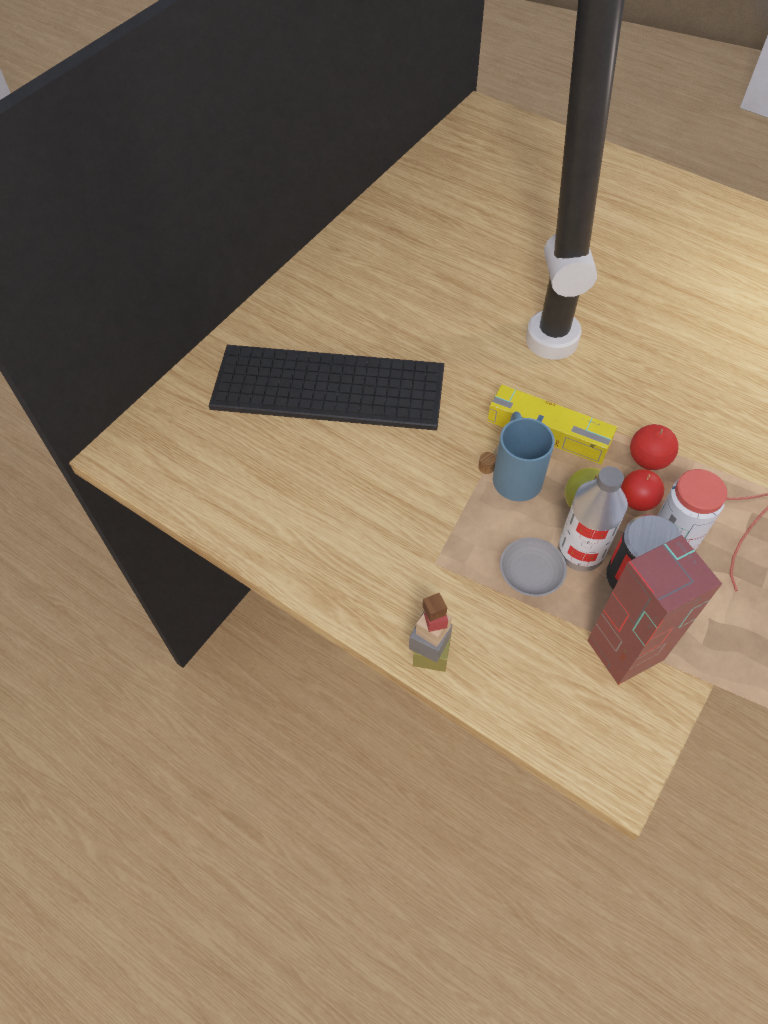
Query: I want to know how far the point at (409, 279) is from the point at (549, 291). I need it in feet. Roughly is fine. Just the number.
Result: 1
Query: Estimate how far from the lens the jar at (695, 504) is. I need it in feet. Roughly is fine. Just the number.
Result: 3
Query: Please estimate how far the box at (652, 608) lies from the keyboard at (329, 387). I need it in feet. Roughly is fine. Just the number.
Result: 2
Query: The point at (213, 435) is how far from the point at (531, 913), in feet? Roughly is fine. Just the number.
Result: 4
